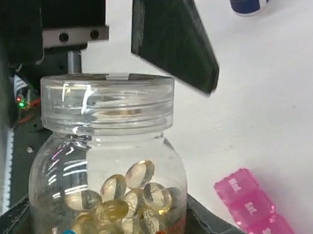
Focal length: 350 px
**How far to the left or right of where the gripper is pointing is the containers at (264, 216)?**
Right: 146 mm.

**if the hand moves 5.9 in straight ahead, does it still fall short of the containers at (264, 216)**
No.

